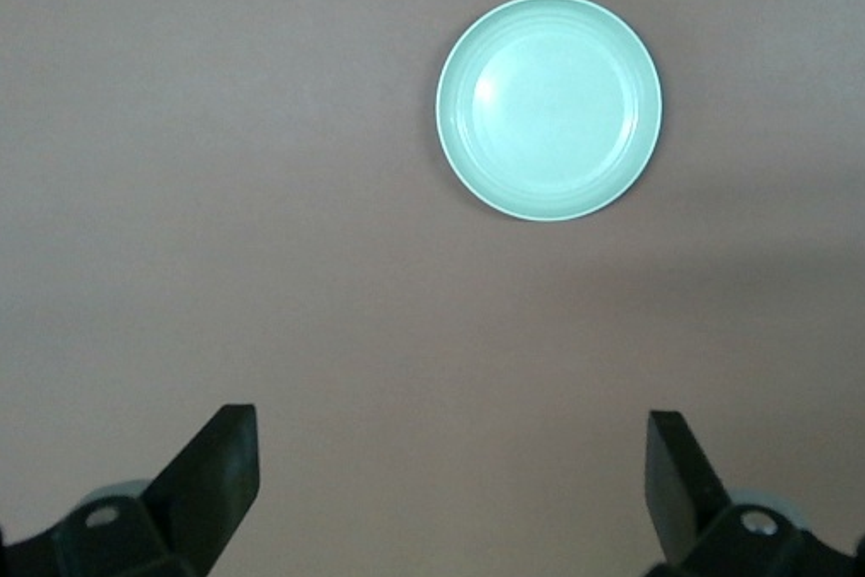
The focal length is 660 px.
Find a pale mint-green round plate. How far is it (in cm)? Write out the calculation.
Pixel: (548, 93)
Endpoints: (437, 108), (661, 108)
Apparent size = 661 - 437 = 224 px
Real size ≈ 19.8 cm
Depth = focal length * real size / apparent size = 660 * 19.8 / 224 = 58.3 cm
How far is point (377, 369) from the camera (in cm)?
64.2
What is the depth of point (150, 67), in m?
0.61
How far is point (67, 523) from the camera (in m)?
0.11
